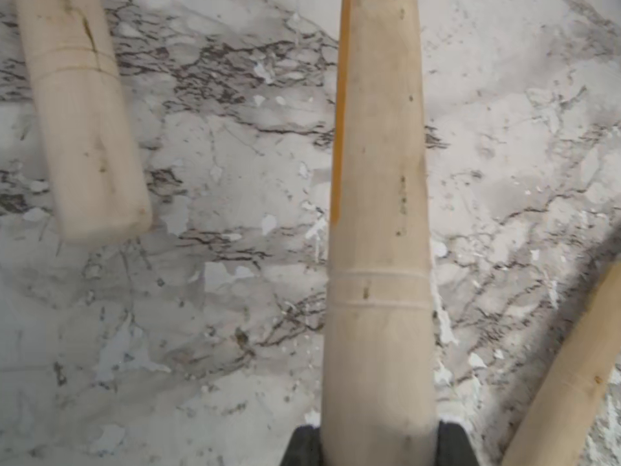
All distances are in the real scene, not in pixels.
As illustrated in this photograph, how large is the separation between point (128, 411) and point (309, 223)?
0.080m

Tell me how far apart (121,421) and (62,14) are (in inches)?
4.35

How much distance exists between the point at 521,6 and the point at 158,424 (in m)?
0.279

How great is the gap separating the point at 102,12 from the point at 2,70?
35 mm

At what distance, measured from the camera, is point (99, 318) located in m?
0.141

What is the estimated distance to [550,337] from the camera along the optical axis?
20.5cm

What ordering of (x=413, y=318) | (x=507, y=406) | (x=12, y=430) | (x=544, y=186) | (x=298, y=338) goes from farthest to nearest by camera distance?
(x=544, y=186)
(x=507, y=406)
(x=298, y=338)
(x=12, y=430)
(x=413, y=318)

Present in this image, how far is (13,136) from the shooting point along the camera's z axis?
142 millimetres

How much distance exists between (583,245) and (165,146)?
0.215 metres

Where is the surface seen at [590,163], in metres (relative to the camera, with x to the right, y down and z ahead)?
(0.170, -0.039, 0.243)

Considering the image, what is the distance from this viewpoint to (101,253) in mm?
144

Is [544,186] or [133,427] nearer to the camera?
[133,427]

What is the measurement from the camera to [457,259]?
19.3 cm

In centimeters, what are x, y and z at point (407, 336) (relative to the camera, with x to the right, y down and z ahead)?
(1.8, 1.7, 7.7)

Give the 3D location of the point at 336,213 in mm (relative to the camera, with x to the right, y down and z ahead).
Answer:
(6, -4, 89)

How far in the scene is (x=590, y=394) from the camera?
6.95 inches

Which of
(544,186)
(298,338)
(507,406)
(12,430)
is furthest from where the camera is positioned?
(544,186)

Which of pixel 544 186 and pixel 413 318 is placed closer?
pixel 413 318

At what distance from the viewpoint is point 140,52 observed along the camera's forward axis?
0.528 feet

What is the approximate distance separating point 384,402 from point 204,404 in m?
0.088

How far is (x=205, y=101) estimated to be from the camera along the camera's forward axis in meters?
0.166

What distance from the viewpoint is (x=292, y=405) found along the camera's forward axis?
0.509 ft

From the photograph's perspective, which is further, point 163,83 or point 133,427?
point 163,83
